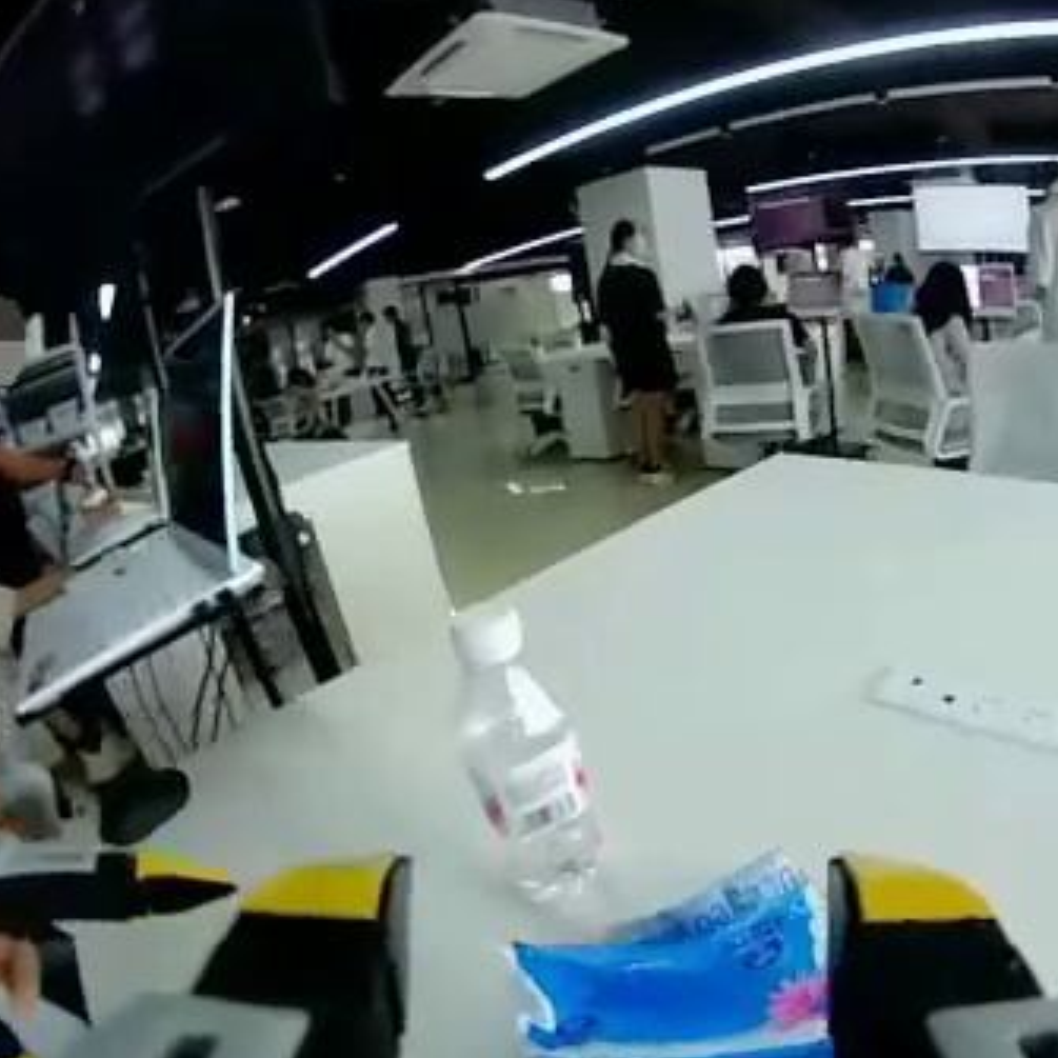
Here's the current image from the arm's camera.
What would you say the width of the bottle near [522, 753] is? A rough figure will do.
2 inches
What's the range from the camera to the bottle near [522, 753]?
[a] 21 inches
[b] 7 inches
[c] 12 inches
c
